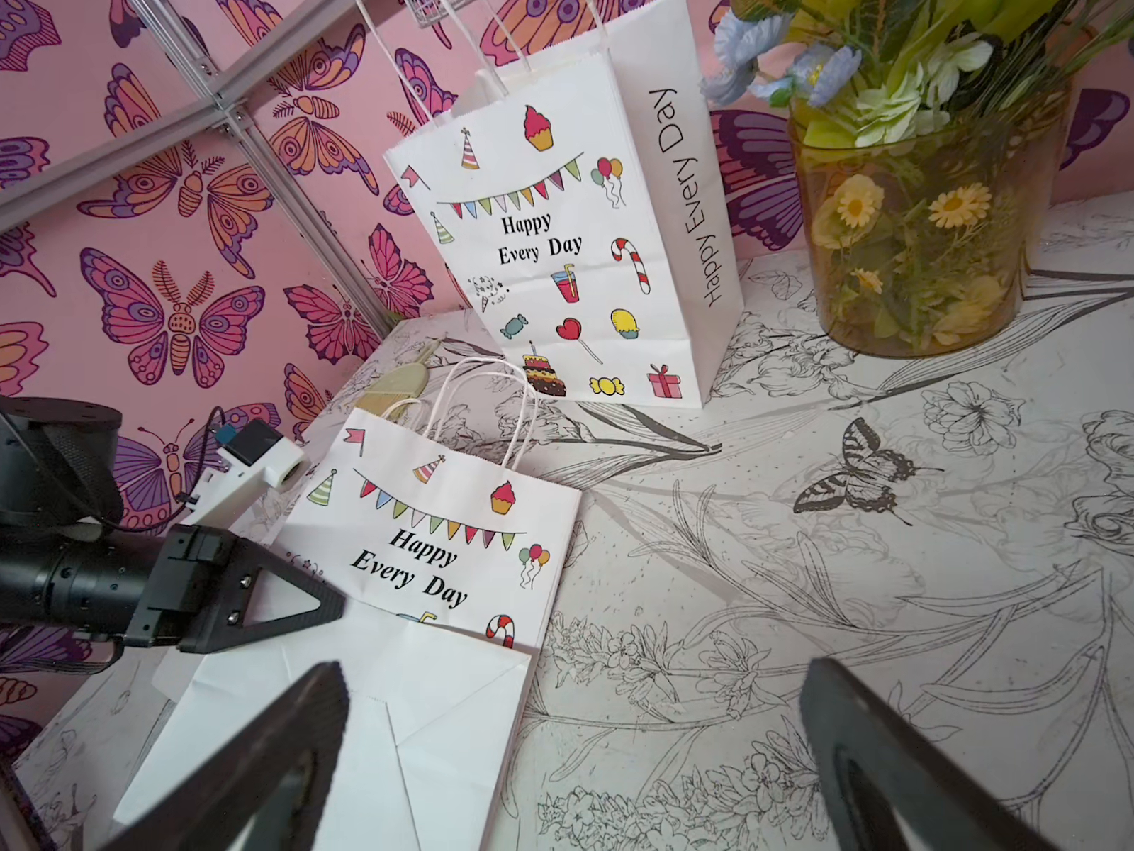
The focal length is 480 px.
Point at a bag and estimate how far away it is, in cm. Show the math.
Pixel: (429, 530)
Edges: (327, 452), (572, 523)
Size in pixels = √((572 − 327)² + (523 − 452)²) = 255 px
Actual size ≈ 20.2 cm
Distance from the camera = focal length × actual size / size in pixels = 480 × 20.2 / 255 = 38.0 cm
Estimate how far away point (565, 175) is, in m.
0.342
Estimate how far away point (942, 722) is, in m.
0.229
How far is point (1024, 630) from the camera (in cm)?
24.0
